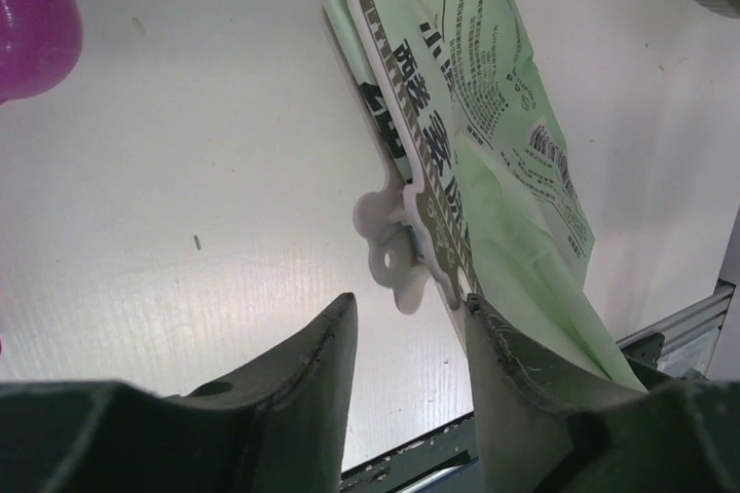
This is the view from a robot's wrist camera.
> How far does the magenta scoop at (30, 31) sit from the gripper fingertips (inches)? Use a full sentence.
The gap between the jaw tips and the magenta scoop at (30, 31) is about 6.1 inches.
